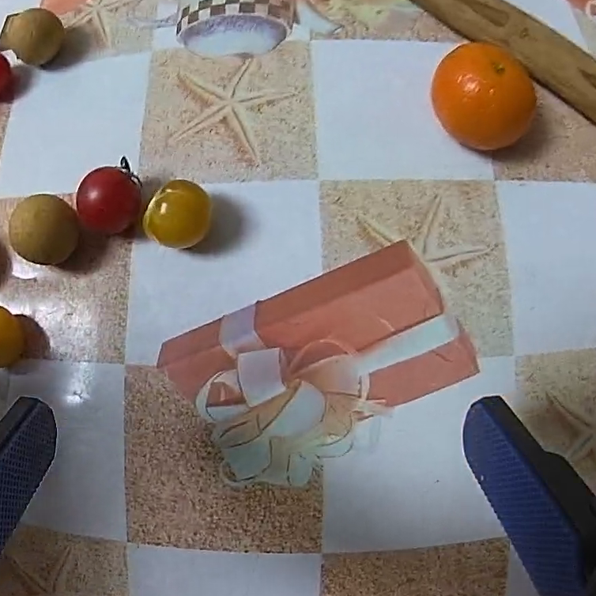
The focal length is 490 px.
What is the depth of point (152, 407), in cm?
15.4
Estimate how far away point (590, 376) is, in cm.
14.0
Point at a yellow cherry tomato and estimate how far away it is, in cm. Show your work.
Location: (179, 211)
Endpoints: (164, 244), (195, 184)
Span in pixels = √((195 − 164)² + (244 − 184)²) = 68 px
True span ≈ 2.1 cm
Depth = focal length × true span / span in pixels = 490 × 2.1 / 68 = 15.1 cm
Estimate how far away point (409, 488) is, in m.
0.140
